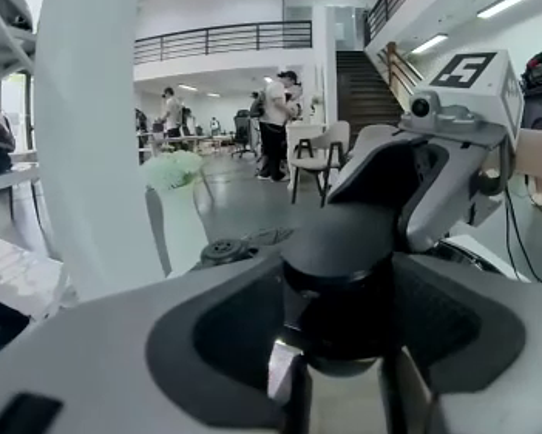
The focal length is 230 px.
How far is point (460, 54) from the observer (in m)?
0.14

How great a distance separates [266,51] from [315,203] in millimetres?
4945

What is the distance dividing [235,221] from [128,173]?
1.51 m

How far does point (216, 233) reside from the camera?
6.784 feet

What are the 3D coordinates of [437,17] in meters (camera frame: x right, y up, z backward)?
(2.452, 2.949, -2.060)

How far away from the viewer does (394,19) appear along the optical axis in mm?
2640

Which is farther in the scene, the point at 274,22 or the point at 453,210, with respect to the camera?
the point at 274,22

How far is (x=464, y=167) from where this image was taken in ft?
0.40

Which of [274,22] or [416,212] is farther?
[274,22]

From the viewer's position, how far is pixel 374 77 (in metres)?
3.73

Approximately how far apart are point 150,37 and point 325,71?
6018 mm

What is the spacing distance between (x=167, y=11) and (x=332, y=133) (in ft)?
21.52

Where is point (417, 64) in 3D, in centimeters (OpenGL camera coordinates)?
(329.7, 341.1, -383.3)

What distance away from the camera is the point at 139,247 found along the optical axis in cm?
81.9

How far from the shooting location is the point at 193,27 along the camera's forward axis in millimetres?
5016

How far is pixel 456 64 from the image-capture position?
5.37 inches

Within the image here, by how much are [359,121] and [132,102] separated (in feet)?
10.64

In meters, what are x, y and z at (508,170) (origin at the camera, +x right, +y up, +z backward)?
(0.190, 0.024, -0.127)

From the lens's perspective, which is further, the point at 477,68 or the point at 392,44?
the point at 392,44

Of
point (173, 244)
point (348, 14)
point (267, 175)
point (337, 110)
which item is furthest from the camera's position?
point (348, 14)

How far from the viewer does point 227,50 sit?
5.21 metres

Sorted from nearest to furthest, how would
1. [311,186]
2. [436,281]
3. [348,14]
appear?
[436,281], [311,186], [348,14]

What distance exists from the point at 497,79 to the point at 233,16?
276.22 inches
